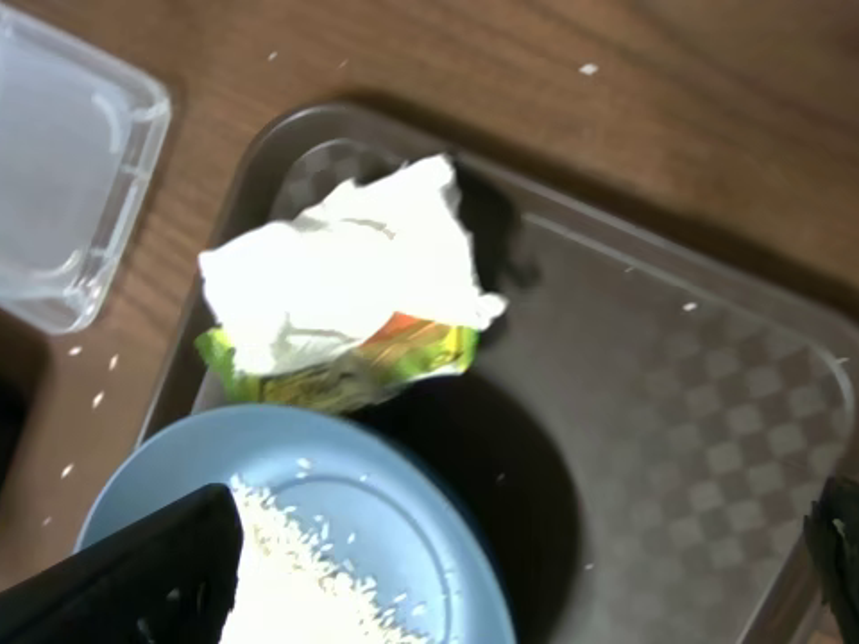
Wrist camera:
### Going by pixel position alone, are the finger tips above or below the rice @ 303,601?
above

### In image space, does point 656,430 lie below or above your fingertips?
above

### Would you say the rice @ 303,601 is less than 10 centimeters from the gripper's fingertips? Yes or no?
no

